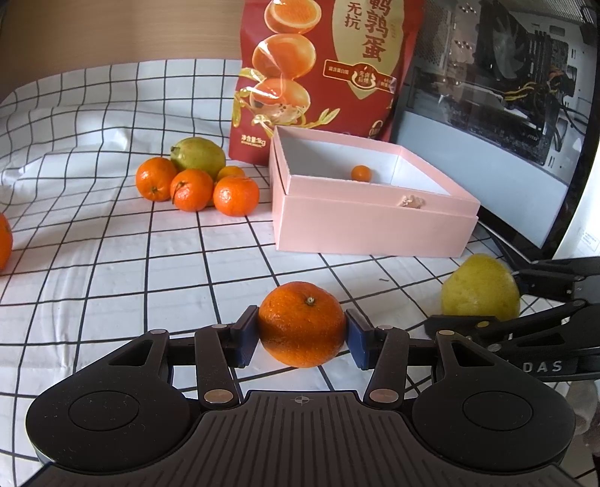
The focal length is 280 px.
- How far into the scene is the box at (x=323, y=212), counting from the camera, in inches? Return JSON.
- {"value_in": 8.7}
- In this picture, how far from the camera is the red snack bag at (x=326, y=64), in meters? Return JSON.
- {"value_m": 0.327}
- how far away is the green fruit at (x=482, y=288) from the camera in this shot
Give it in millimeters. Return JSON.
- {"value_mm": 152}
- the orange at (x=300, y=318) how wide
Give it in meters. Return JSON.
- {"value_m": 0.041}
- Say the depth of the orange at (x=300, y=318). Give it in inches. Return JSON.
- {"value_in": 4.9}
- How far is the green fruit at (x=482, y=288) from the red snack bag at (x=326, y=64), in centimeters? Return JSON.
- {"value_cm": 33.8}
